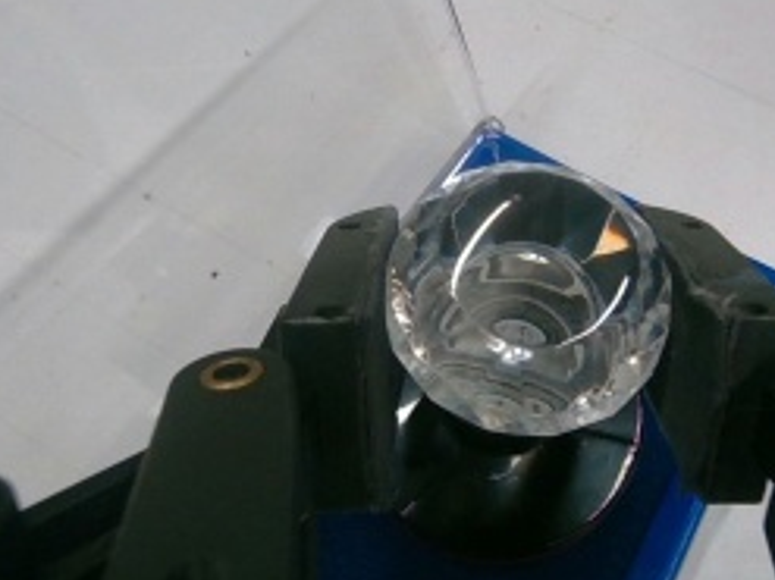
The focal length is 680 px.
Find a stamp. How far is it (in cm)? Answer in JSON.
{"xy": [528, 299], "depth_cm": 8.4}
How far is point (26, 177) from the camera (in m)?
0.17
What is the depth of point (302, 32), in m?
0.20
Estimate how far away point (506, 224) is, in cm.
8.4
